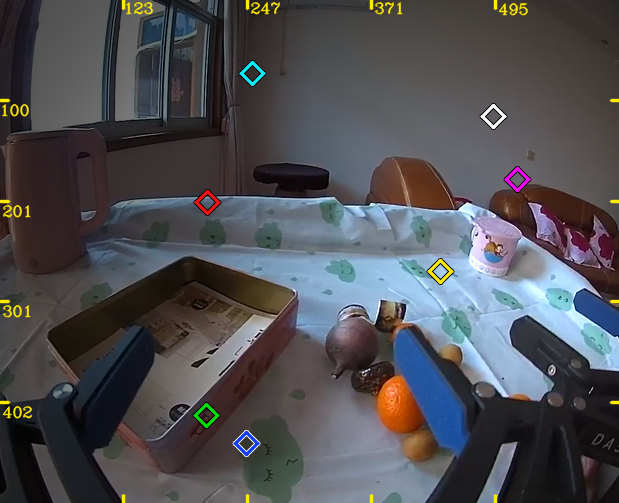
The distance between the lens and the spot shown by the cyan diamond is 90.2 in.
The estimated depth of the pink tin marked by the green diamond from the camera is 6.2 in.
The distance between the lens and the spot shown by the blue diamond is 6.7 in.
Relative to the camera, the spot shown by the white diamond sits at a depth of 82.3 in.
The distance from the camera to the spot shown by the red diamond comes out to 19.0 in.
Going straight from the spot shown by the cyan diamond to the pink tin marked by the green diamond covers 110.1 in.
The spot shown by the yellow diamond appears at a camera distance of 18.0 in.
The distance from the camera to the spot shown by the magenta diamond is 89.4 in.
